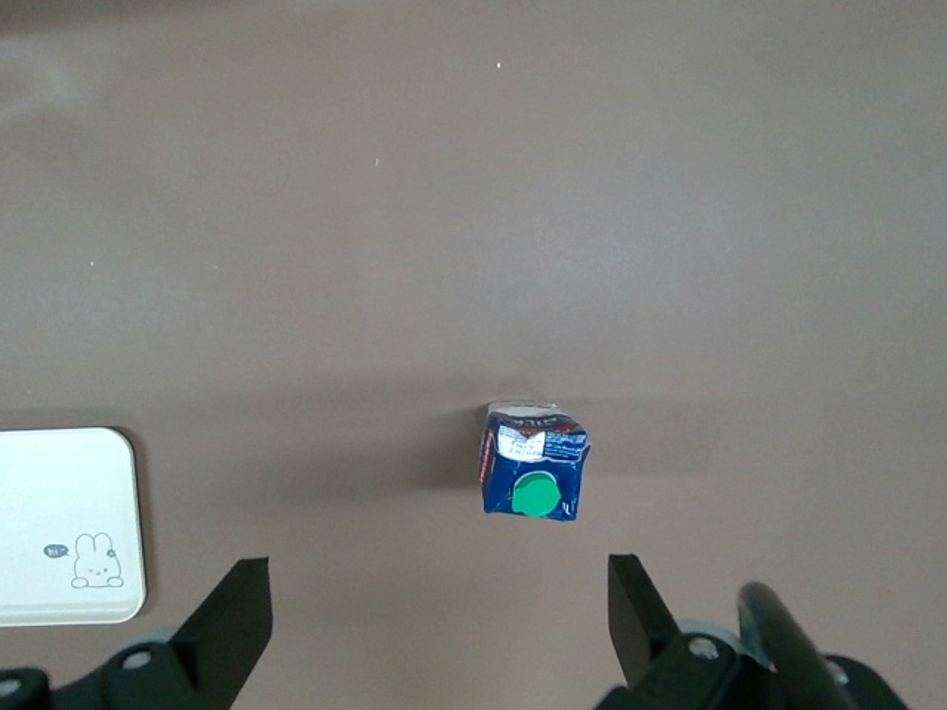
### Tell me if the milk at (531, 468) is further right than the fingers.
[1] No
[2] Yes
2

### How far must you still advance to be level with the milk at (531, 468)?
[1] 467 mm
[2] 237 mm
2

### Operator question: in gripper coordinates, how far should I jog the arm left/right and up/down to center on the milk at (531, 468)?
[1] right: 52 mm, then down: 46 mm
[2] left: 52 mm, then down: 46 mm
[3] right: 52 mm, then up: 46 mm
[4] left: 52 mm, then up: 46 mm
1

